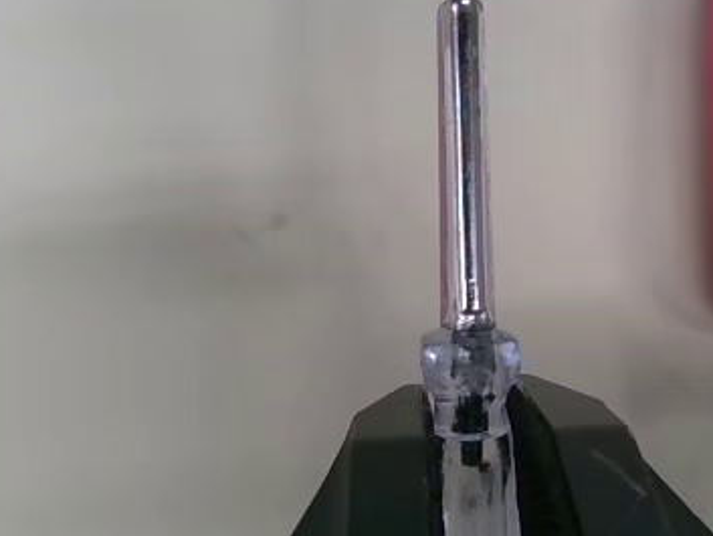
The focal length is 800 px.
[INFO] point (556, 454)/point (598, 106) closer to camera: point (556, 454)
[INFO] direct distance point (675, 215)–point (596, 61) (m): 0.031
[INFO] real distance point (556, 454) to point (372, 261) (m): 0.067
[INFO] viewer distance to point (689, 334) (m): 0.132
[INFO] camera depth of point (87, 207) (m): 0.136
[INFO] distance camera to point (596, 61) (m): 0.141
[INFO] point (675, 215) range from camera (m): 0.136
